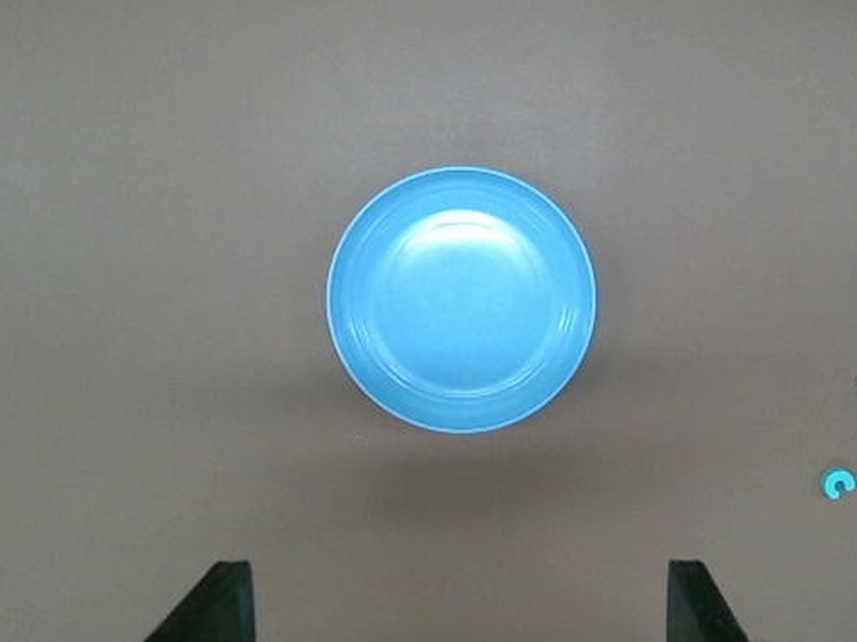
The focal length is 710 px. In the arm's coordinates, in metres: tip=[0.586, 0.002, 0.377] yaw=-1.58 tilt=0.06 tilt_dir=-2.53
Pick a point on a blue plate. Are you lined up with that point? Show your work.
Blue plate: pixel (462, 298)
Going straight down, the gripper lands at: (477, 326)
Error right in the image ≈ -0.011 m
Error up in the image ≈ 0.022 m
Image right, in the arm's axes = (cos(yaw), sin(yaw)) = (cos(-1.58), sin(-1.58)) = (-0.009, -1.000)
Image up, in the arm's axes = (-sin(yaw), cos(yaw)) = (1.000, -0.009)
Move = error right × image right + error up × image up = -0.011 × (-0.009, -1.000) + 0.022 × (1.000, -0.009) = (0.022, 0.011) m
Target = tip + move = (0.586, 0.002) + (0.022, 0.011) = (0.608, 0.013) m
Distance to move = √(0.022² + 0.011²) = 0.025 m
Lined up (within 0.02 m)? 0.025 ≥ 0.02, so no
